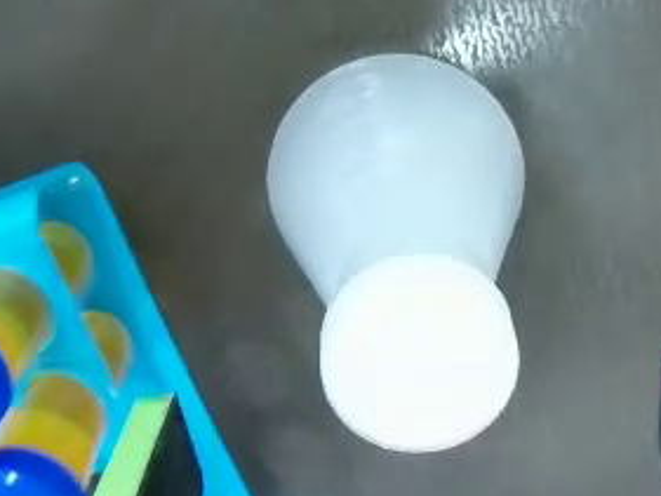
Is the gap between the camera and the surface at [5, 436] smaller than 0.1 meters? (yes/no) No.
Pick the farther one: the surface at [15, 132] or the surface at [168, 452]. surface at [15, 132]
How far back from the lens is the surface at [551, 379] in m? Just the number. 0.317
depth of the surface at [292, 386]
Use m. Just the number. 0.320
